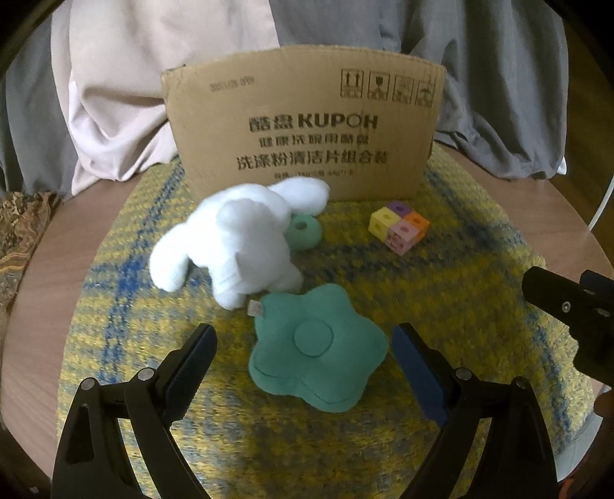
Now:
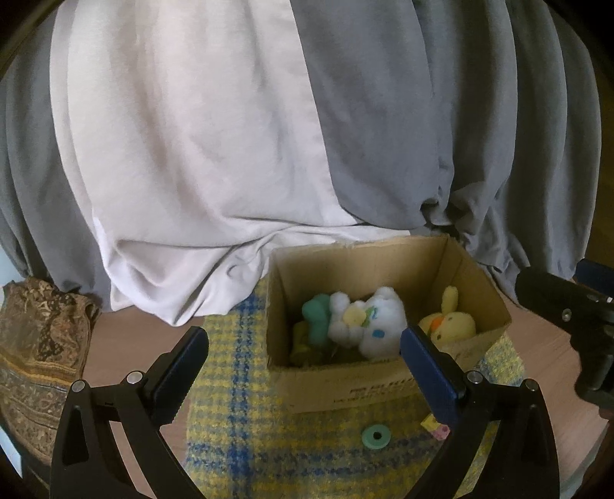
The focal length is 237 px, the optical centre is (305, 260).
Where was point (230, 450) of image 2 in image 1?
[125, 263]
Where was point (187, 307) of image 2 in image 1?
[134, 160]
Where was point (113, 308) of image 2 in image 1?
[73, 192]
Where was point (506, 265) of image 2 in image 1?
[472, 137]
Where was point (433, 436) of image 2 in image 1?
[390, 248]
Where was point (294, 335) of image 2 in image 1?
hidden
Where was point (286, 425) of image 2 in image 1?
hidden
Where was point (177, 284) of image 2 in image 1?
[128, 134]
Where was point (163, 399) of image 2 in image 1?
on the gripper
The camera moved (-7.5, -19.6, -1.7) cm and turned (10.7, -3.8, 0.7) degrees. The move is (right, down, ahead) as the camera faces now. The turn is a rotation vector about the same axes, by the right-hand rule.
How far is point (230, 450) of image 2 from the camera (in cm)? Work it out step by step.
In image 1: (125, 263)
Lens distortion: too large to triangulate
Depth by eye ≈ 21.4 cm
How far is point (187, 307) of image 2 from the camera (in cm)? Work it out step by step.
In image 1: (134, 160)
Lens distortion: too large to triangulate
Depth by eye ≈ 37.1 cm
